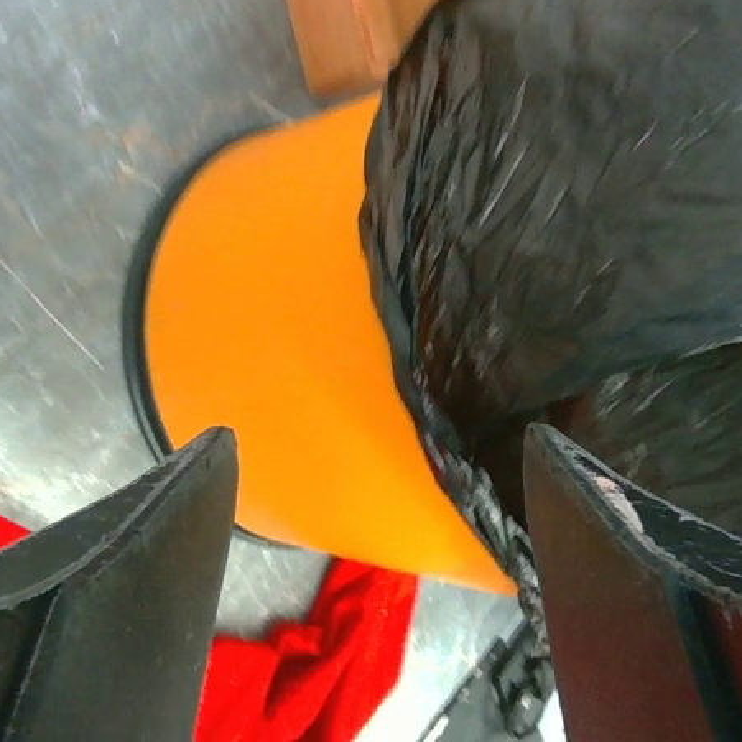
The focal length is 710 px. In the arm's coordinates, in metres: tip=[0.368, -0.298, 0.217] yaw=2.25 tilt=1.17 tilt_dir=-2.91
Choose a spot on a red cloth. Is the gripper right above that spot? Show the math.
Red cloth: pixel (300, 685)
Spot straight below the gripper: (26, 431)
Error right in the image ≈ 0.128 m
Error up in the image ≈ -0.128 m
Image right, in the arm's axes = (cos(yaw), sin(yaw)) = (cos(2.25), sin(2.25)) = (-0.628, 0.778)
Image up, in the arm's axes = (-sin(yaw), cos(yaw)) = (-0.778, -0.628)
Move = error right × image right + error up × image up = 0.128 × (-0.628, 0.778) + (-0.128) × (-0.778, -0.628) = (0.019, 0.180) m
New position = tip + move = (0.368, -0.298) + (0.019, 0.180) = (0.387, -0.118) m
Length of the move = √(0.019² + 0.180²) = 0.181 m
Lined up (within 0.02 m)? 0.181 ≥ 0.02, so no
